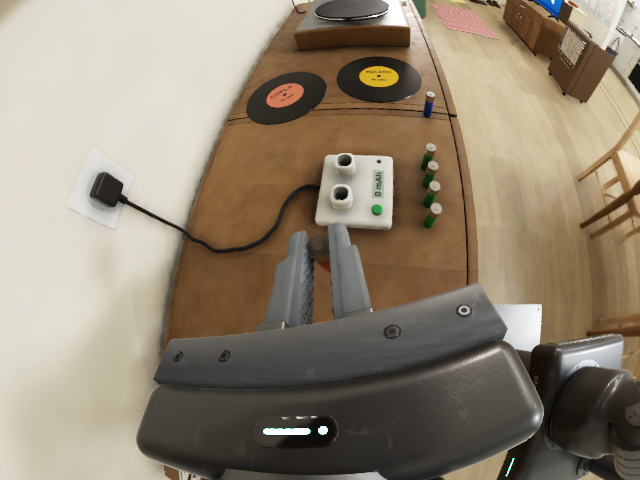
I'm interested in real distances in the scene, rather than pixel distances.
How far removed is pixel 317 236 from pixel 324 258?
0.044 feet

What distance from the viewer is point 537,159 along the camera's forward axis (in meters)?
1.111

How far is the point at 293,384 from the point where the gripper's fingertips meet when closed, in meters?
0.107

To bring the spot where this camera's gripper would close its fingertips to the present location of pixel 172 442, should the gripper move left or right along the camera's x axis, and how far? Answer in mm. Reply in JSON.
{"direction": "left", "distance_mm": 39}

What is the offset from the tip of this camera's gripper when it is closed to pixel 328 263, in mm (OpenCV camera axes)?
(5, 15, -1)

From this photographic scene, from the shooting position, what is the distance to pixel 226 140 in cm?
42.8

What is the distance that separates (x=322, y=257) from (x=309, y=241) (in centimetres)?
1.2

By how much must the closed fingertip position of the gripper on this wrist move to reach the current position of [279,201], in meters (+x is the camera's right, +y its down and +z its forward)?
(-0.061, -0.058, 0.202)

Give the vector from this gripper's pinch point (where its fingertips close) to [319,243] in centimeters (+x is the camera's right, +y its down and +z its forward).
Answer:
(-0.1, 0.2, -1.8)

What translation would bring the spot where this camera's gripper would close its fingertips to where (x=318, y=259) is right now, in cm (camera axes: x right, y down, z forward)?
(-0.1, 1.1, -1.4)

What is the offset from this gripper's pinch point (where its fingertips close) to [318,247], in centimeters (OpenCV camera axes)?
(-0.1, 0.4, -1.8)

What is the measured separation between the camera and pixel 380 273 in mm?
295

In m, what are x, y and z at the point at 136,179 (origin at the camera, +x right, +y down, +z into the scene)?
(-0.269, -0.089, 0.279)

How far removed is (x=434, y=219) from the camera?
0.269m

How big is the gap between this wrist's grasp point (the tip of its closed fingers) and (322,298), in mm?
163

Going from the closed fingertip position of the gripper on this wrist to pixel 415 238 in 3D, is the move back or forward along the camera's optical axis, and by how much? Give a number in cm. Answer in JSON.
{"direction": "forward", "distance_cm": 14.4}

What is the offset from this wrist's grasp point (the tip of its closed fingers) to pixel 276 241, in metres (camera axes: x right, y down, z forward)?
(-0.061, 0.002, 0.182)

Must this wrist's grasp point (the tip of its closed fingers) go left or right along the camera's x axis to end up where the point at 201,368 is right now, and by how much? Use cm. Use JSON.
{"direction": "left", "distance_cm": 3.7}

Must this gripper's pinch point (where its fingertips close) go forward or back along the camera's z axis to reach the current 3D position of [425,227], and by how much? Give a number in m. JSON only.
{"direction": "forward", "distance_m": 0.144}

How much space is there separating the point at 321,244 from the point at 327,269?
3.9 centimetres
